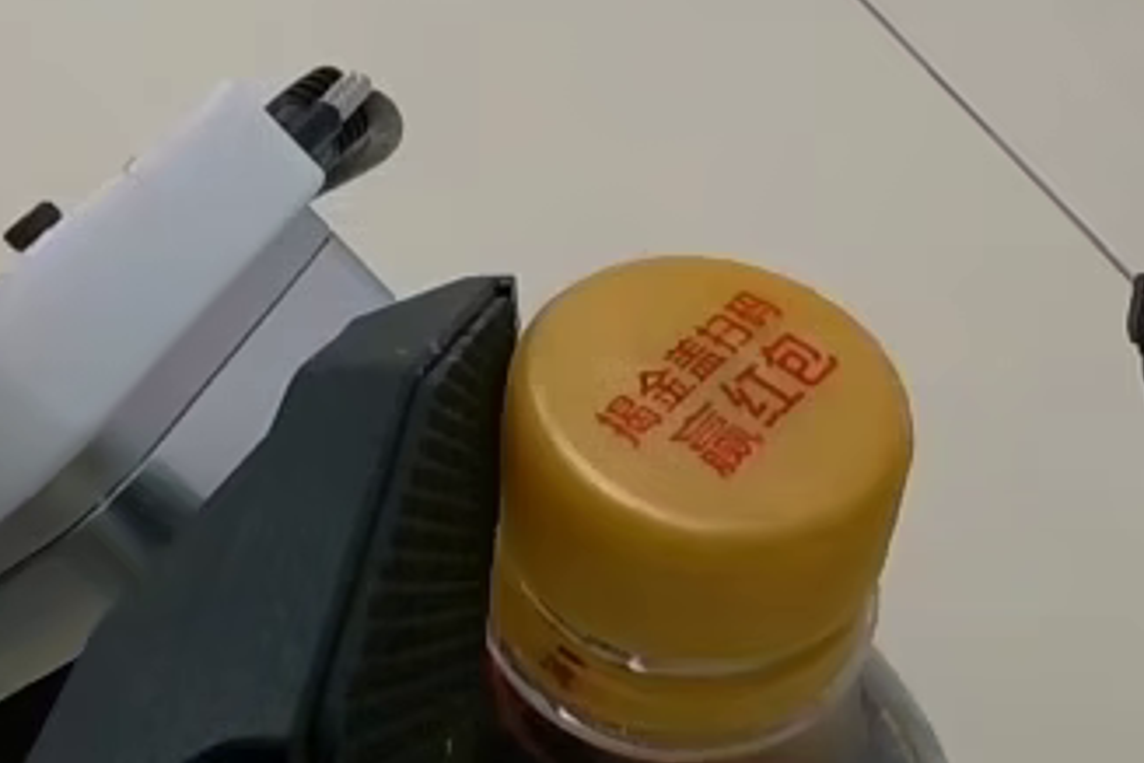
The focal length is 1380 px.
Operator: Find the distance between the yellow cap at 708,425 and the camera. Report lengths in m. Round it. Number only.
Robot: 0.09
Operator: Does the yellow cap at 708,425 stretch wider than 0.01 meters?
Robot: yes
